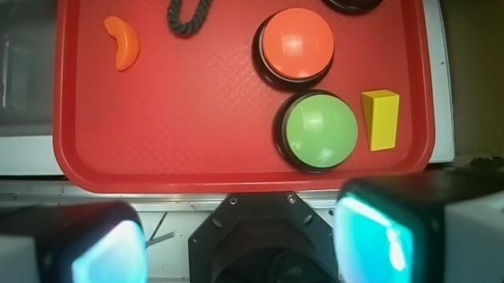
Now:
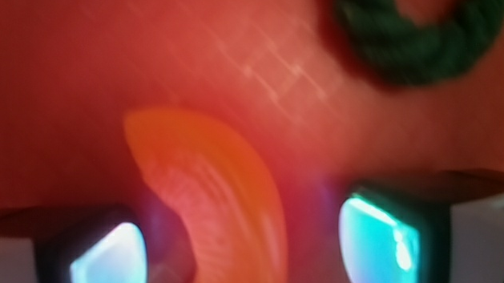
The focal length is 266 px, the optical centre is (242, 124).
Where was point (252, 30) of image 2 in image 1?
[154, 11]
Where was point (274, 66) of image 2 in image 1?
[158, 18]
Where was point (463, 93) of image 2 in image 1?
[203, 23]
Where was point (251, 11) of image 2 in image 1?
[154, 8]
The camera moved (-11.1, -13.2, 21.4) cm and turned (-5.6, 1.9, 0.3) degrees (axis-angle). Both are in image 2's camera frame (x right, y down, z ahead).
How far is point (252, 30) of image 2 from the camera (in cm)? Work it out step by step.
Same point in image 1: (154, 11)
Lens distortion: small
With the camera's turn undone = (154, 11) rotated by (5.6, -1.9, -0.3) degrees = (139, -22)
Parallax in x = 139 - 252 = -113 px
Pixels from centre = 139 - 242 = -103 px
Depth = (focal length * move right - pixels from centre * move ahead) / parallax = (266 * (-11.1) - (-103) * 21.4) / (-113) = (-2952.6 - (-2204.2)) / (-113) = -748.4 / (-113) = 6.6 cm
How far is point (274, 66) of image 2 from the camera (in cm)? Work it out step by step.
Same point in image 1: (158, 18)
Lens distortion: small
With the camera's turn undone = (158, 18) rotated by (5.6, -1.9, -0.3) degrees = (143, -14)
Parallax in x = 143 - 274 = -131 px
Pixels from centre = 143 - 242 = -99 px
Depth = (focal length * move right - pixels from centre * move ahead) / parallax = (266 * (-11.1) - (-99) * 21.4) / (-131) = (-2952.6 - (-2118.6)) / (-131) = -834 / (-131) = 6.4 cm
